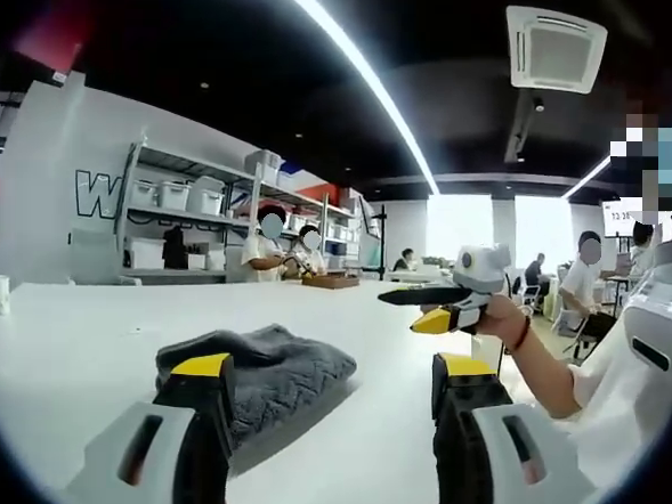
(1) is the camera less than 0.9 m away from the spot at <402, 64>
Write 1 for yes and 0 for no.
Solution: 0
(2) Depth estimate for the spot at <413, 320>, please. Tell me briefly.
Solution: Somewhere near 0.72 m.
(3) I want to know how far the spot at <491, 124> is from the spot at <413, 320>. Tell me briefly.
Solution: Best guess: 3.48 m.
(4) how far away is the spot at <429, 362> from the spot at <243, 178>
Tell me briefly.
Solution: About 2.89 m.
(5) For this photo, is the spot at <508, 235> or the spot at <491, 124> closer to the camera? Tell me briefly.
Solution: It looks like the spot at <491, 124> is nearer.
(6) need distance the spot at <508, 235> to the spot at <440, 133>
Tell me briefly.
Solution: roughly 3.19 m
